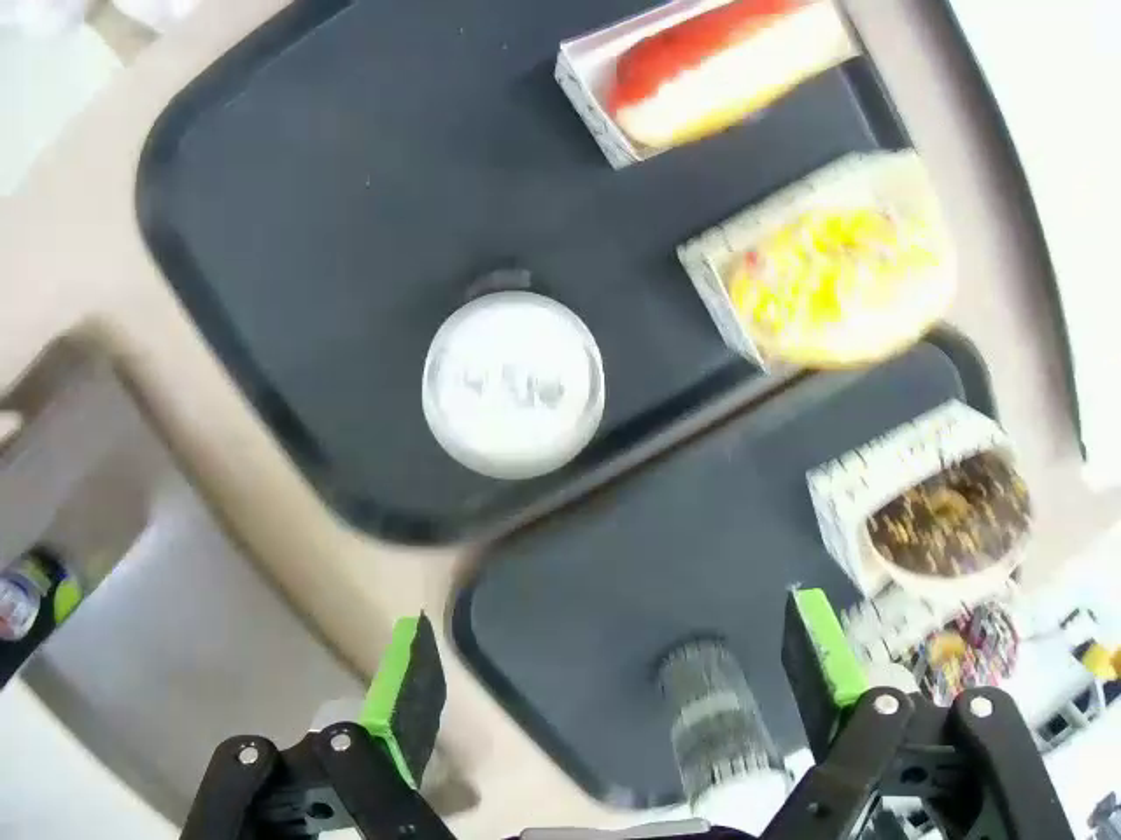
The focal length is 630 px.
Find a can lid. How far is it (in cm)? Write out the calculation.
Position in the image: (515, 384)
Opposite edges: (514, 291), (514, 480)
Apparent size = 480 − 291 = 189 px
Physical size ≈ 5.4 cm
Distance = focal length × physical size ÷ apparent size = 630 × 5.4 ÷ 189 = 18.0 cm
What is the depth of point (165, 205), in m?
0.24
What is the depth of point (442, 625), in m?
0.35
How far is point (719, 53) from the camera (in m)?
0.16
